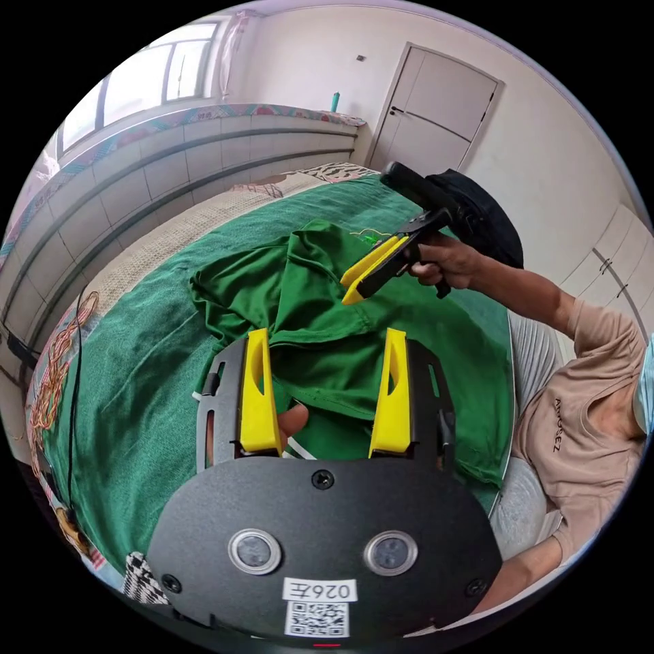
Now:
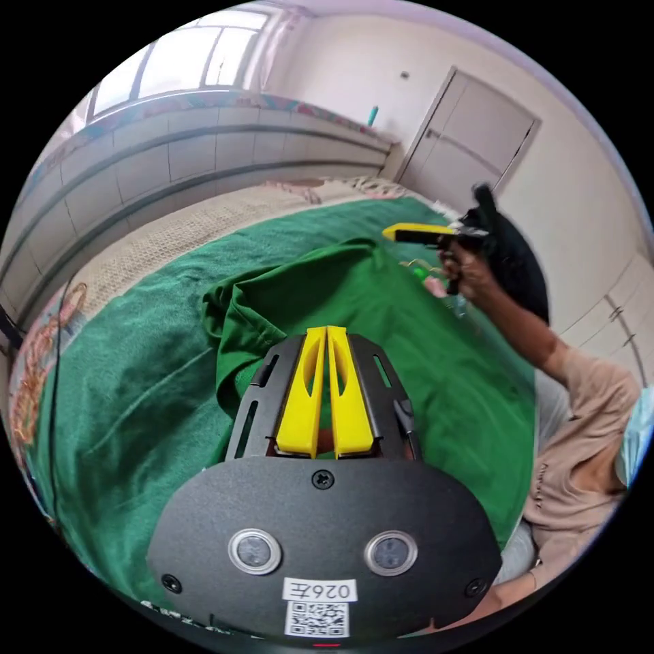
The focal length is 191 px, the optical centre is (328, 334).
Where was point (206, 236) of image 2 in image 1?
[189, 239]
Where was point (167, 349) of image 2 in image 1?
[169, 315]
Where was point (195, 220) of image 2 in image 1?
[178, 228]
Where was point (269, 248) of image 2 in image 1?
[236, 239]
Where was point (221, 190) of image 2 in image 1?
[197, 199]
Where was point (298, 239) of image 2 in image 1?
[259, 228]
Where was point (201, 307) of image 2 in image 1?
[190, 285]
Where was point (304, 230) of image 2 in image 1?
[264, 220]
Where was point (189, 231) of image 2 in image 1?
[175, 238]
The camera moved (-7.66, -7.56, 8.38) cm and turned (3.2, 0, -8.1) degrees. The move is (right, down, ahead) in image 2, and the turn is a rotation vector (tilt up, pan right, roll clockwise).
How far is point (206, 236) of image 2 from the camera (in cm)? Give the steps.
Same point in image 1: (189, 239)
Lens distortion: too large to triangulate
Depth: about 32.6 cm
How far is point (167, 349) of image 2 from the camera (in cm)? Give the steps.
Same point in image 1: (169, 315)
Lens distortion: too large to triangulate
Depth: about 18.5 cm
